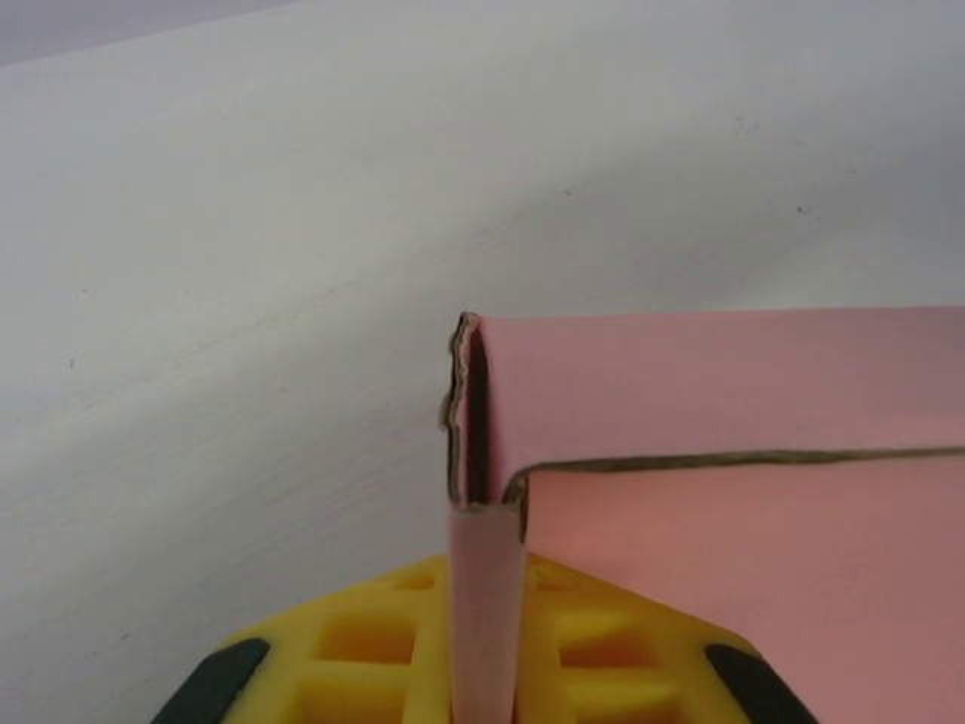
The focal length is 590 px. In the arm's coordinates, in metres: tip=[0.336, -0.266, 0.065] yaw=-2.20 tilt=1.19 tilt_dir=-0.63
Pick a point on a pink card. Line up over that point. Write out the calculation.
Pink card: at (486, 605)
Going straight down, the gripper lands at: (485, 675)
Gap right in the picture ≈ -0.001 m
Gap up in the picture ≈ -0.016 m (measured parallel to the ground, though from here the point appears above the landing spot)
Picture right, in the arm's axes = (cos(yaw), sin(yaw)) = (cos(-2.20), sin(-2.20)) = (-0.589, -0.808)
Picture up, in the arm's axes = (-sin(yaw), cos(yaw)) = (0.808, -0.589)
Move = gap right · picture right + gap up · picture up = -0.001 · (-0.589, -0.808) + (-0.016) · (0.808, -0.589) = (-0.012, 0.010) m
New position = tip + move = (0.336, -0.266) + (-0.012, 0.010) = (0.324, -0.256) m
Distance to move = √((-0.012)² + 0.010²) = 0.016 m
Already lined up (within 0.02 m)? 0.016 < 0.02, so yes
